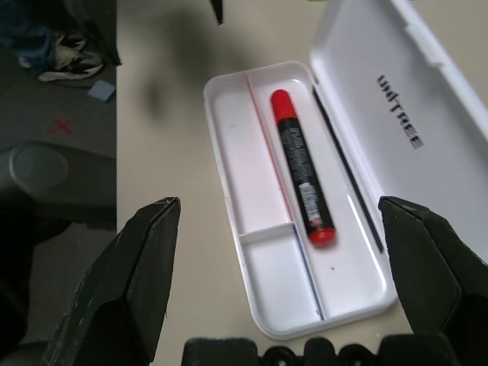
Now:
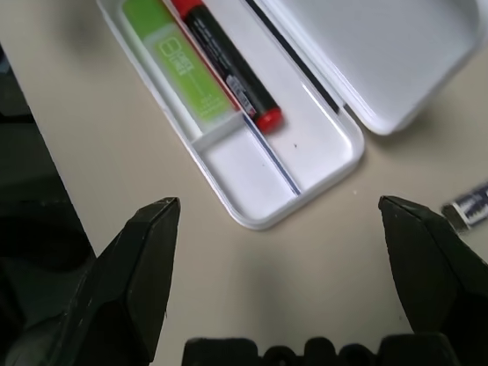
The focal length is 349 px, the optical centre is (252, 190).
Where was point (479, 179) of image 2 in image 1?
out of view
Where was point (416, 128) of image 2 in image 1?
hidden
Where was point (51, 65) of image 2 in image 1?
[147, 128]
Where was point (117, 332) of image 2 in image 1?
on the gripper
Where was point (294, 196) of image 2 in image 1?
[318, 319]
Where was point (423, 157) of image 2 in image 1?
hidden
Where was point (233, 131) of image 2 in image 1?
[280, 236]
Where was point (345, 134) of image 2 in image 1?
[383, 275]
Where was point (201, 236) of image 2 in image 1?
[218, 325]
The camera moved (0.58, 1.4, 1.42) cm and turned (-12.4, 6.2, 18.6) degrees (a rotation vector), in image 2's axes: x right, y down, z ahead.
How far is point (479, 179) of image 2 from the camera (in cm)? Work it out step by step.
In image 1: out of view, so can't triangulate
Depth ~ 19.3 cm
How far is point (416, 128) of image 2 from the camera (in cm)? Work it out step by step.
In image 1: hidden, so can't triangulate
Depth ~ 20.6 cm
